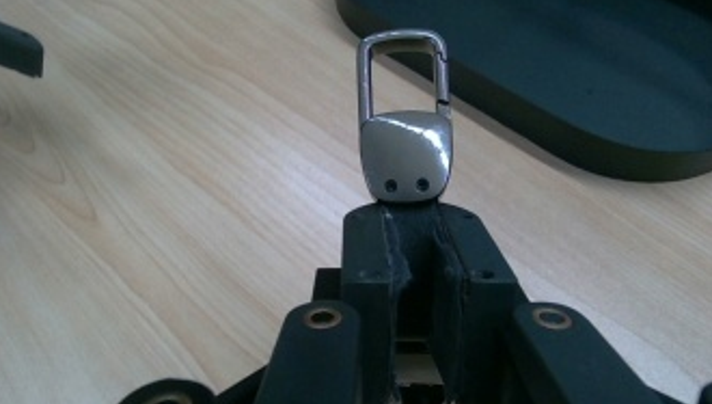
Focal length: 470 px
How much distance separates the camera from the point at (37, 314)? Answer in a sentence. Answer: The range from the camera to the point at (37, 314) is 25 cm.
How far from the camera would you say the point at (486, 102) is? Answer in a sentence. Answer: The point at (486, 102) lies at roughly 27 cm from the camera.
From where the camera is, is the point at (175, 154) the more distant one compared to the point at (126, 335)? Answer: yes
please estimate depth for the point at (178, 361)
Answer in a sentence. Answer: The distance between the lens and the point at (178, 361) is 23 cm.
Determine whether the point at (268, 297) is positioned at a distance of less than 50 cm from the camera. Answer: yes
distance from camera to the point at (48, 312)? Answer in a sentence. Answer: The point at (48, 312) is at a depth of 25 cm.
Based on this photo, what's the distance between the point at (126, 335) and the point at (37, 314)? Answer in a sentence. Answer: distance from the point at (126, 335) to the point at (37, 314) is roughly 6 cm
